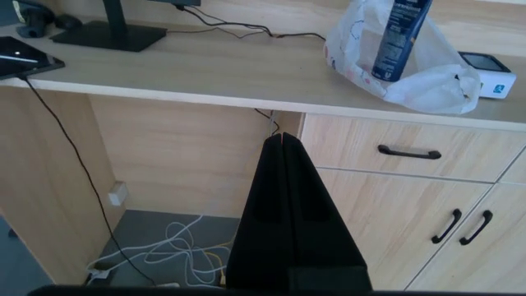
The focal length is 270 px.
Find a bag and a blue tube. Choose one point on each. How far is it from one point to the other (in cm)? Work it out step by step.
Bag: pixel (437, 87), depth ≈ 47.3 cm
Blue tube: pixel (415, 12), depth ≈ 48.3 cm
Gap in the image plane ≈ 14.0 cm
Depth gap = 48.3 - 47.3 = 1.0 cm
Distance = √(gap in the image plane² + depth gap²) = √(14.0² + 1.0²) = 14.0 cm
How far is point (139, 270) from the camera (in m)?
1.178
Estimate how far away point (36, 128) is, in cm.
80.0
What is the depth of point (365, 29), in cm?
55.8
